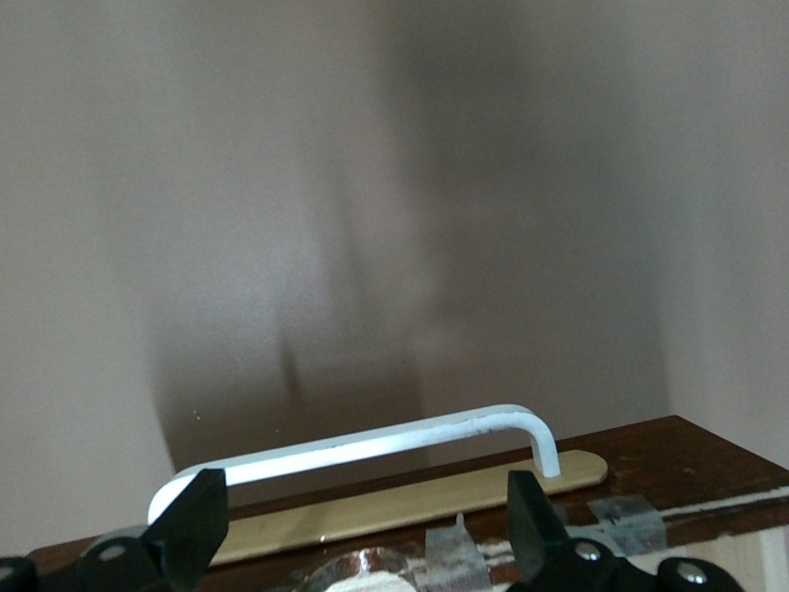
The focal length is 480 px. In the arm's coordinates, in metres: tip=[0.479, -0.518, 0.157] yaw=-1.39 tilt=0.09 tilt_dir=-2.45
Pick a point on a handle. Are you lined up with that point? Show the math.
Handle: at (370, 443)
Spot straight below the gripper: (369, 444)
Offset right in the picture ≈ 0.000 m
Offset up in the picture ≈ 0.000 m
Picture right, in the arm's axes = (cos(yaw), sin(yaw)) = (cos(-1.39), sin(-1.39)) = (0.180, -0.984)
Picture up, in the arm's axes = (-sin(yaw), cos(yaw)) = (0.984, 0.180)
Move = offset right * picture right + offset up * picture up = 0.000 * (0.180, -0.984) + 0.000 * (0.984, 0.180) = (0.000, 0.000) m
New position = tip + move = (0.479, -0.518) + (0.000, 0.000) = (0.479, -0.518) m
Distance to move = sqrt(0.000^2 + 0.000^2) = 0.000 m
Lined up (within 0.02 m)? 0.000 < 0.02, so yes
